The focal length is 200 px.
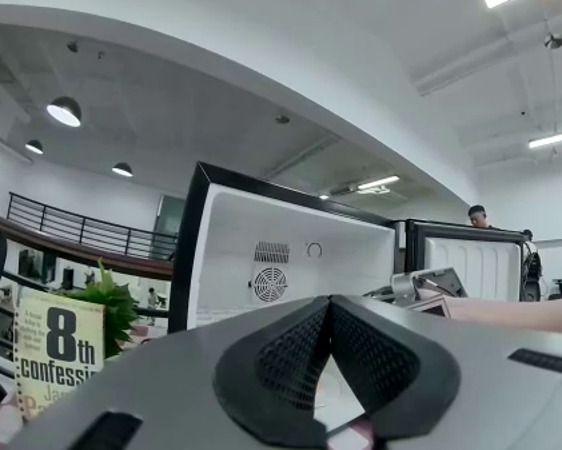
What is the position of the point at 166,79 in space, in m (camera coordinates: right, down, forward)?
(-1.604, -1.805, 2.179)

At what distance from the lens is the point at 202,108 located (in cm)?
270.9

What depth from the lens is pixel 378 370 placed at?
69 mm

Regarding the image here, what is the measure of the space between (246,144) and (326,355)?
3.841 m

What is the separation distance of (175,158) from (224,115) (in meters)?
1.930

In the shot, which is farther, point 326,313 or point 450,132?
point 450,132

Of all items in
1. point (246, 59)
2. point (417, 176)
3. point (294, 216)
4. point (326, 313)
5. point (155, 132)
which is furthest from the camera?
point (155, 132)

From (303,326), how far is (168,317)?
0.636 feet

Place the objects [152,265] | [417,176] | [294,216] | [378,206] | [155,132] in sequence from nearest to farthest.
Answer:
[294,216] < [152,265] < [417,176] < [155,132] < [378,206]

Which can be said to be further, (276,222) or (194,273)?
(276,222)

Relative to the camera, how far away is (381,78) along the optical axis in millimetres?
1687

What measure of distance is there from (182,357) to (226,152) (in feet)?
13.972

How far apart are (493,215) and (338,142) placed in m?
3.682

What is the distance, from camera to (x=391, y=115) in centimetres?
173.1

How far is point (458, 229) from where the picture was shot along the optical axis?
33.9 cm

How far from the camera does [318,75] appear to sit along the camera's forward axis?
1.306 m

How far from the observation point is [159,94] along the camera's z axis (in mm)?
2454

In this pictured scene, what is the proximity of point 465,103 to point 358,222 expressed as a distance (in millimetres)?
3501

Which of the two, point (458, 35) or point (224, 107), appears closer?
point (458, 35)

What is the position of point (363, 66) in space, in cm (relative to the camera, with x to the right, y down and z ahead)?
(77.9, -163.9, 157.1)

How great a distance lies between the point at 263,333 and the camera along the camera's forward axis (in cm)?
7.9

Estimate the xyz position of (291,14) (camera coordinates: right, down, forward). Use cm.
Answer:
(-2.1, -179.8, 121.6)

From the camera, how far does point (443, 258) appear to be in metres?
0.344
